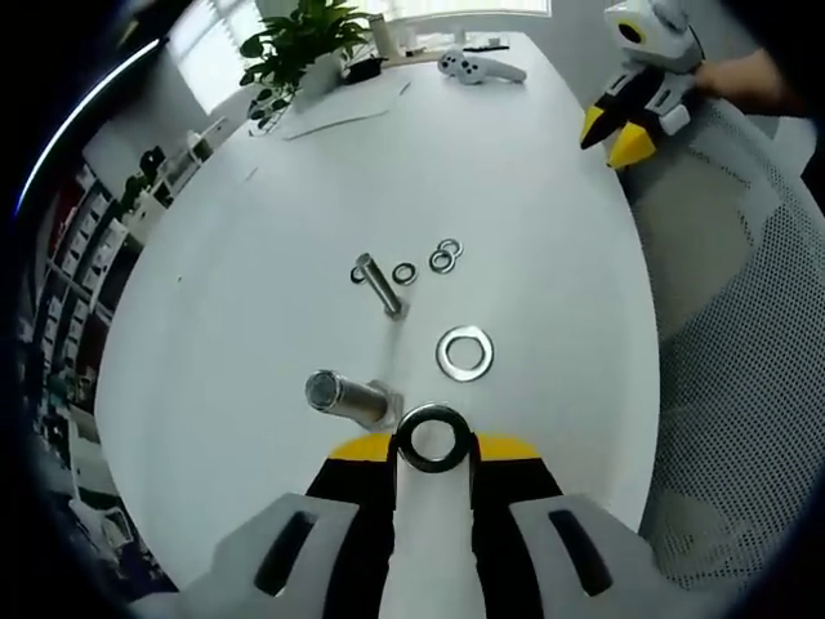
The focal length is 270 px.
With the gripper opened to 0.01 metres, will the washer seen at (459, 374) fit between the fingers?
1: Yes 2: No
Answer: 2
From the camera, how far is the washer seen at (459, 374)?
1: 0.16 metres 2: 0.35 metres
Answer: 1
